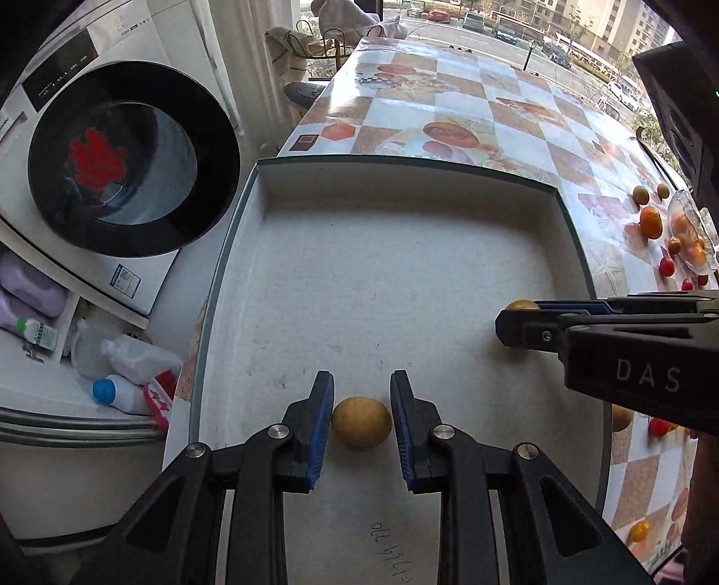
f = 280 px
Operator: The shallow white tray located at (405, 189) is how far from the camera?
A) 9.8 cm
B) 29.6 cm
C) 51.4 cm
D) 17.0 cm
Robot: D
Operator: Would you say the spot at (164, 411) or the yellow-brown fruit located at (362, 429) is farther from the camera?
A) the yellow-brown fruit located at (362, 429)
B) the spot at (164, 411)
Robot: B
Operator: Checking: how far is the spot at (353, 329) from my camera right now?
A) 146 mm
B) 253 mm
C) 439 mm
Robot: A
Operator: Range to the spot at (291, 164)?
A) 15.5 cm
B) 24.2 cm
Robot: A
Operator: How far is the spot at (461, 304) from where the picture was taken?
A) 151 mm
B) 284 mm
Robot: A
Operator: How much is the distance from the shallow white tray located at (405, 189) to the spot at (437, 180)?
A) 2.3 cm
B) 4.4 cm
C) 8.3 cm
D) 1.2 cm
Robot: A
